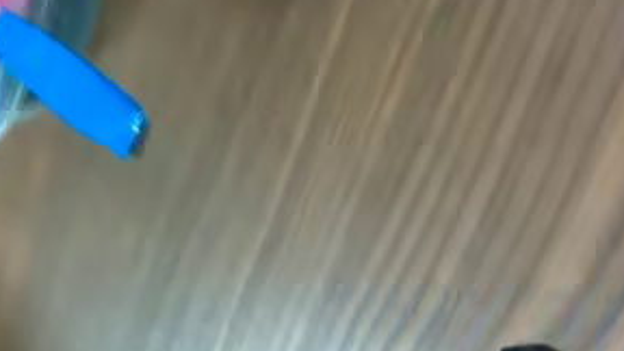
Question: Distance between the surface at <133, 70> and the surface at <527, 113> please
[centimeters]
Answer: 17.6 cm

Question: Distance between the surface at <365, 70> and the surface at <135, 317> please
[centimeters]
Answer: 16.9 cm

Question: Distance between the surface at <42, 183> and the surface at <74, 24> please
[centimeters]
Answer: 9.2 cm

